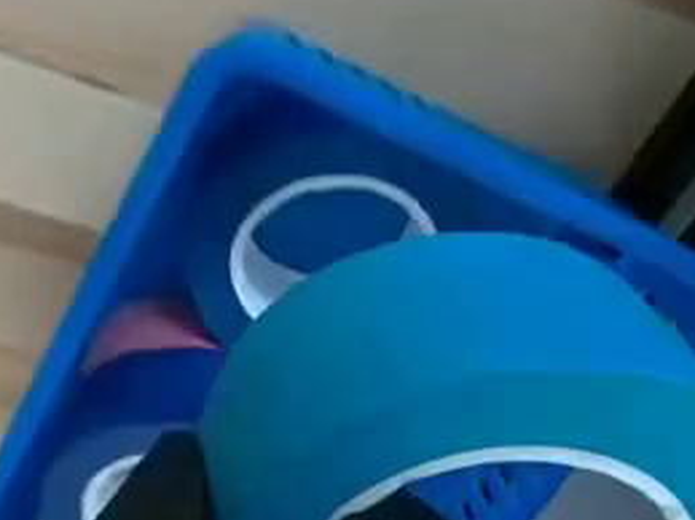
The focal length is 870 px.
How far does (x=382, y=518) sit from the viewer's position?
0.264 ft

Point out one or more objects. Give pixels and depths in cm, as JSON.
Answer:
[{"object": "blue tape roll", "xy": [513, 438], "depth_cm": 8.7}, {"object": "blue bin", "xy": [105, 381], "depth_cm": 19.3}]

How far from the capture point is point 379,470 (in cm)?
8.4

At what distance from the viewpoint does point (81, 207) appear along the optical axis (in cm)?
20.1

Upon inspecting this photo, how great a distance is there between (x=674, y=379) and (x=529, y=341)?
0.014 meters

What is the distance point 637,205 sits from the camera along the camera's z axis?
0.211 m

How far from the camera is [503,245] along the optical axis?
0.104m

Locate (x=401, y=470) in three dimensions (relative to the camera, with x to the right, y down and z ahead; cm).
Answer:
(0.5, 2.0, 8.5)

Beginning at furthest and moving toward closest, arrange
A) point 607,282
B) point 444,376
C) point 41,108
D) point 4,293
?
point 4,293, point 41,108, point 607,282, point 444,376

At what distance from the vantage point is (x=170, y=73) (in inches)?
7.26

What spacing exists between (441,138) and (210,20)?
0.208ft

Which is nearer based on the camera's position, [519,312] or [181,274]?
[519,312]

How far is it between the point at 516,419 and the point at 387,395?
0.013 meters

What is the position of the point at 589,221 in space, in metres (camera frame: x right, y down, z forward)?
(0.037, -0.006, 0.149)

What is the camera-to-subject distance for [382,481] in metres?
0.085

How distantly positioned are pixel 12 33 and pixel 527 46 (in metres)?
0.106

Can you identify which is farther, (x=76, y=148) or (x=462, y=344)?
(x=76, y=148)

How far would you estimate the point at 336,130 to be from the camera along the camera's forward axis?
0.568ft
